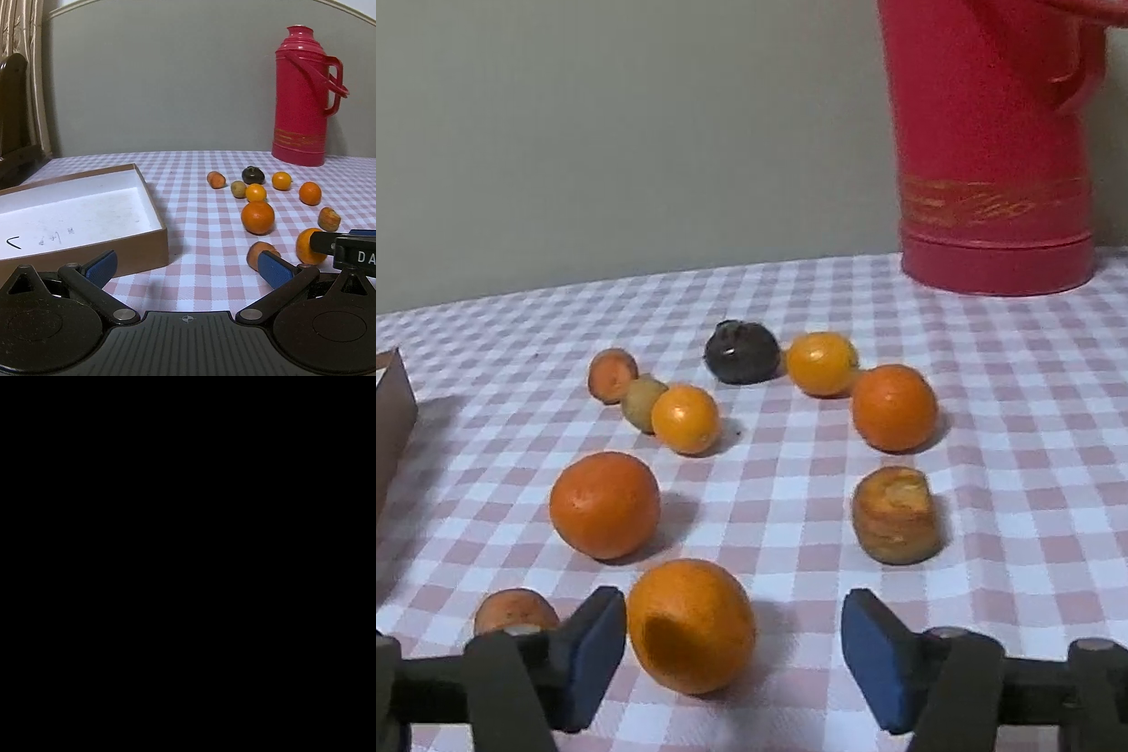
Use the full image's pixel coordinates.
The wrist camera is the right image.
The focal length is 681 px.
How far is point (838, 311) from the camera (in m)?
0.444
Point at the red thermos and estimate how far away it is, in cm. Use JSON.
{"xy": [992, 62], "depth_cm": 35.7}
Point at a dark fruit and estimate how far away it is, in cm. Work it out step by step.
Pixel: (743, 351)
Opposite edges: (742, 320), (742, 387)
Apparent span = 387 - 320 = 67 px
True span ≈ 3.6 cm
Depth = focal length * true span / apparent span = 681 * 3.6 / 67 = 36.6 cm
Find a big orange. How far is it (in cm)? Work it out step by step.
Pixel: (604, 505)
Opposite edges: (556, 479), (656, 530)
Apparent span = sqrt((656 - 556)^2 + (530 - 479)^2) = 112 px
True span ≈ 4.2 cm
Depth = focal length * true span / apparent span = 681 * 4.2 / 112 = 25.5 cm
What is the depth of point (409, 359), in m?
0.509
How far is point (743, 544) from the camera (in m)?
0.251
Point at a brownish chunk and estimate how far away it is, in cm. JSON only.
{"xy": [898, 515], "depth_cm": 21.9}
